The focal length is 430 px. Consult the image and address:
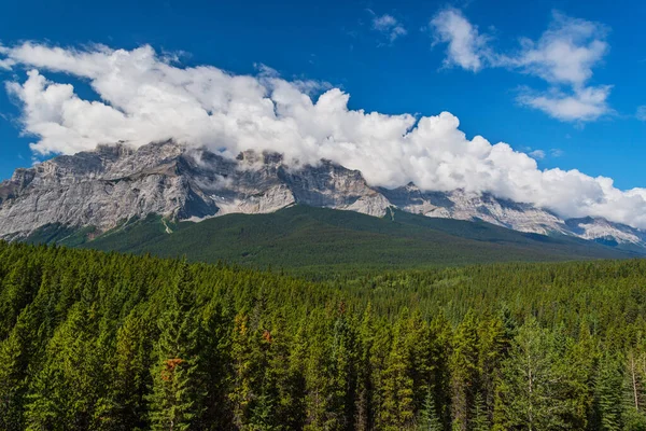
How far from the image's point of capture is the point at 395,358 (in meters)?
47.1

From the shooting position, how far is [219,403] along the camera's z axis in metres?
39.8

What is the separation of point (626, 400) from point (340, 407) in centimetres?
3652

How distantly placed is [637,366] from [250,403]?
171 feet

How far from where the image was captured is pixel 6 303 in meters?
77.6

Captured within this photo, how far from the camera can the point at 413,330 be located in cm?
5056

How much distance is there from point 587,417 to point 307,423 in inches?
1363

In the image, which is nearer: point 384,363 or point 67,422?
point 67,422

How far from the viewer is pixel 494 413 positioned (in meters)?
45.9

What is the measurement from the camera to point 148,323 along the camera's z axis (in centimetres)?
4666

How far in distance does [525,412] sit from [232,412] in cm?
2714

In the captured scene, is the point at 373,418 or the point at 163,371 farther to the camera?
the point at 373,418

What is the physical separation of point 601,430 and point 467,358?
16876 mm

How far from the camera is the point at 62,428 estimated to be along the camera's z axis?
3028 centimetres

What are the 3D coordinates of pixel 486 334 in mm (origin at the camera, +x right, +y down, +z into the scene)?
(22046, 16080, 57500)

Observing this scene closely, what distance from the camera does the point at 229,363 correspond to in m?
45.2

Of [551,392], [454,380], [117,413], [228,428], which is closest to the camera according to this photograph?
[551,392]

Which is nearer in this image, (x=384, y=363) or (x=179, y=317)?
(x=179, y=317)

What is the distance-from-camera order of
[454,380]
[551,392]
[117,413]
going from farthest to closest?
[454,380] → [117,413] → [551,392]

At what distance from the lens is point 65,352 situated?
130 ft

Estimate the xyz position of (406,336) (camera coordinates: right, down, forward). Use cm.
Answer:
(975, 1415, 4969)

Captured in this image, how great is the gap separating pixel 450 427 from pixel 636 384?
85.8ft

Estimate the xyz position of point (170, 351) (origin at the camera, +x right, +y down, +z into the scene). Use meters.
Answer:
(-10.96, 9.80, 30.61)
